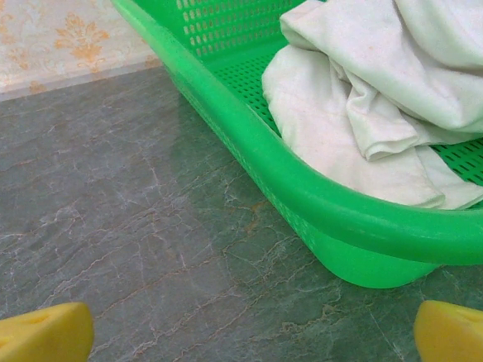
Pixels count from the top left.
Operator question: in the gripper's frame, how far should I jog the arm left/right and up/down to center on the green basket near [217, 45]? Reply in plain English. You'd move 3.9 centimeters left and 6.6 centimeters up.
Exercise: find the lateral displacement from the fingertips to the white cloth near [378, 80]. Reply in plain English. For the white cloth: 9.0 centimeters right.
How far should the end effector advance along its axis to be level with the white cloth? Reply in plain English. Close to 17.5 centimeters.
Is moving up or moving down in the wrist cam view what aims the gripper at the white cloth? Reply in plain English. Up, as the camera sees it.
